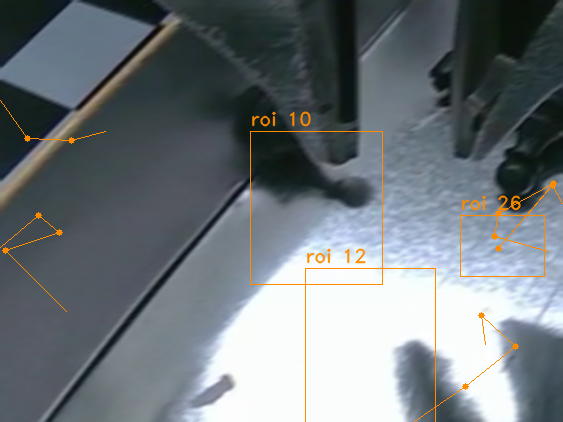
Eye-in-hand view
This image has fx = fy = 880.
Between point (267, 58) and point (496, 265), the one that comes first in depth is point (267, 58).
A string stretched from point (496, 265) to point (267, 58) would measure 94 millimeters.
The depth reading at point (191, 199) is 197 millimeters.
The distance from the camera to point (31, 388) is 174 millimeters.
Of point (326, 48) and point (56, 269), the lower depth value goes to point (326, 48).
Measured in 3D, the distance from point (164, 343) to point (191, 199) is 33 millimeters.
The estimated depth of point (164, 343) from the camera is 184 millimeters.
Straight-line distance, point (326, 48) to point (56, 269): 93 millimeters.
